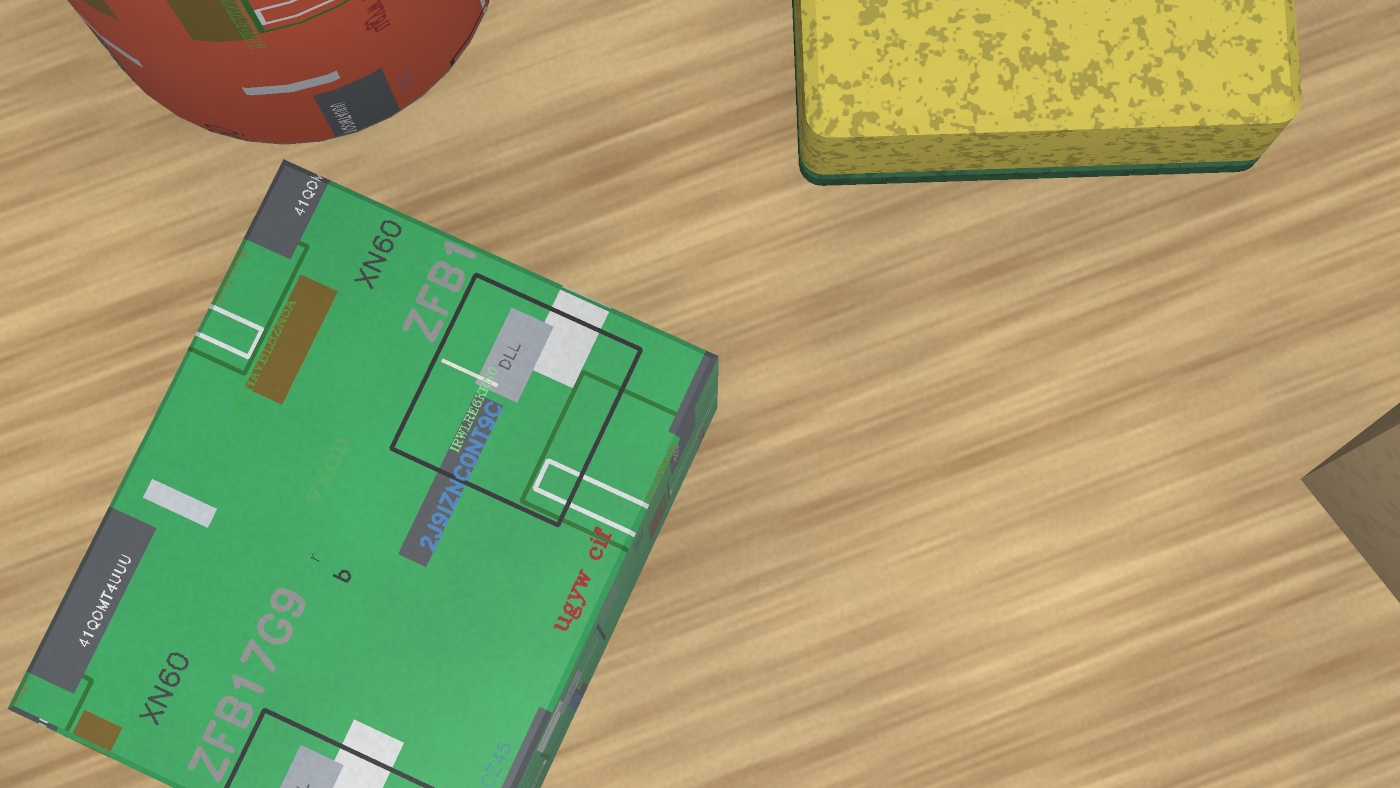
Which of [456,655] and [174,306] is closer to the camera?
[456,655]

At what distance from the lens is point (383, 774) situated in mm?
330

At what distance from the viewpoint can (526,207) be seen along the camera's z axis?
0.390 meters

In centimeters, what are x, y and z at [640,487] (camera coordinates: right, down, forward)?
(-0.8, 1.3, 33.6)

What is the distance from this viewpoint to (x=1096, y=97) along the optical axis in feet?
1.181

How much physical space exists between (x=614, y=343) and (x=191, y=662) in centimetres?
7.1

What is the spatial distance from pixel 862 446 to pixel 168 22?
12.3 centimetres

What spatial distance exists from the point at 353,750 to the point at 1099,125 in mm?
138

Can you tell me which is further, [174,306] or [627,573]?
[174,306]

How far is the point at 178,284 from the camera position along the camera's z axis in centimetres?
38.8

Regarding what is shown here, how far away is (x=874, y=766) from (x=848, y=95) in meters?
0.100

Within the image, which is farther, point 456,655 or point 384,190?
point 384,190

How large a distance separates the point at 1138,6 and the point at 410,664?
14.1 centimetres

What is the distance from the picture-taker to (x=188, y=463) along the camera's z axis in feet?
1.105

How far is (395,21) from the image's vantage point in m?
0.352

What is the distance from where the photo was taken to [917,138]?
0.363m

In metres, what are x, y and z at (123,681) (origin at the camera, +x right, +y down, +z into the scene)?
(-0.076, 0.038, 0.332)

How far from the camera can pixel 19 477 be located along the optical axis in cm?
38.3

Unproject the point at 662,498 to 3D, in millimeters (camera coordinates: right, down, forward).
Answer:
(-5, 15, 355)

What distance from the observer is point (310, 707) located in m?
0.331

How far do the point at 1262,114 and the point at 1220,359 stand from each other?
0.141 feet
